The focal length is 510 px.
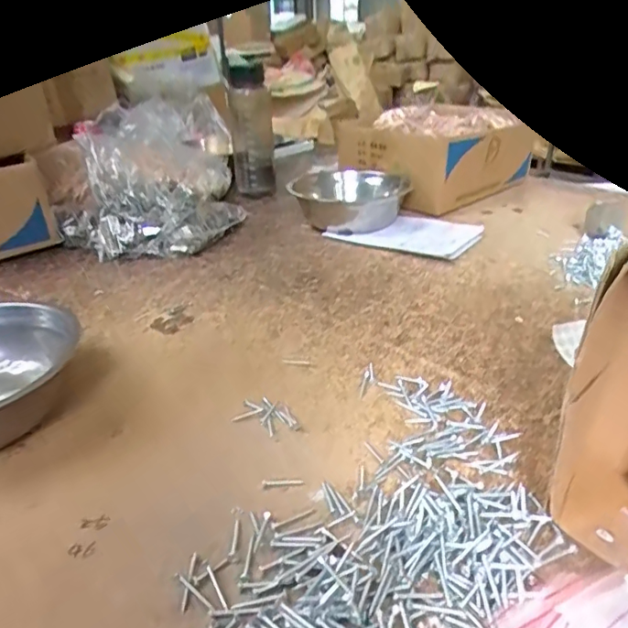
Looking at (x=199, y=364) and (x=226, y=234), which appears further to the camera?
(x=226, y=234)

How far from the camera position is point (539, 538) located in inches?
13.68

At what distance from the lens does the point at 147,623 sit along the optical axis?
29.8 centimetres

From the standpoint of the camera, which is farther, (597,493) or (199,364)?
(199,364)

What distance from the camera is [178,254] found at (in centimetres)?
79.4

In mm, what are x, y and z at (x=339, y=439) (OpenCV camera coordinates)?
(21, 106, 433)

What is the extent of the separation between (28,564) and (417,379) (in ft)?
1.123

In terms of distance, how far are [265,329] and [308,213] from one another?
1.092 ft

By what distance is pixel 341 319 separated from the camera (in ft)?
2.000

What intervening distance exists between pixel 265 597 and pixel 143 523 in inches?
4.15

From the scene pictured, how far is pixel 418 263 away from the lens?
0.745 metres

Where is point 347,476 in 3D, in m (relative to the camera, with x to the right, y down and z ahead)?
(0.026, 0.125, 0.394)

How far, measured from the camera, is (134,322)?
60.5cm

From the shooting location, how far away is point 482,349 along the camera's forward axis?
548mm

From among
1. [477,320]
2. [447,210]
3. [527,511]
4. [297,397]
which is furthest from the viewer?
[447,210]

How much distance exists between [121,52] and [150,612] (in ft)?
5.562

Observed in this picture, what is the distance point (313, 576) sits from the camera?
1.031ft

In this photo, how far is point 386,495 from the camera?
0.374 meters

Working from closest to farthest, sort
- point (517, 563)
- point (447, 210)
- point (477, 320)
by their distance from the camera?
point (517, 563) < point (477, 320) < point (447, 210)

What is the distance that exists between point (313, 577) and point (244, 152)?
87.6cm

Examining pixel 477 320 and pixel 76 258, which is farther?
pixel 76 258

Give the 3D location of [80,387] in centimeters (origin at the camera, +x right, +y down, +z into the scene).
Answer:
(-21.9, 6.9, 47.9)

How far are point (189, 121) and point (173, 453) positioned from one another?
1.386 meters
